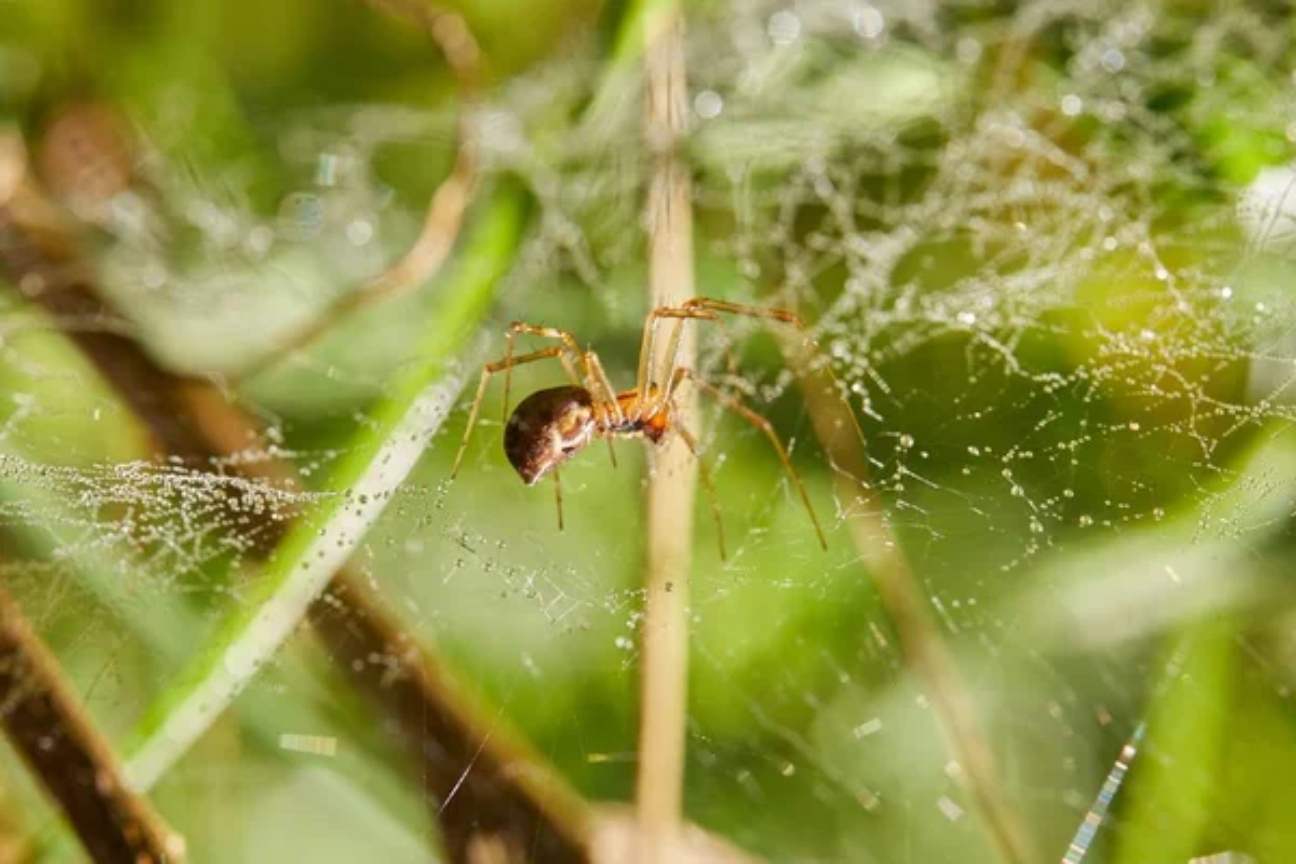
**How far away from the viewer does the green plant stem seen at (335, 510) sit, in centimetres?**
6.3 cm.

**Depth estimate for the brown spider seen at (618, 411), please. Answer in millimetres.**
64 mm.

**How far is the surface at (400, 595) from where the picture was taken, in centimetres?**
6.2 cm.

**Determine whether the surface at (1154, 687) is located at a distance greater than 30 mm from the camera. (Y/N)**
Y.

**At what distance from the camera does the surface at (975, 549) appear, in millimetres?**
60 mm.

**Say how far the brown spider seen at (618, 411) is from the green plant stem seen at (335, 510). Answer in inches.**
0.5 in.

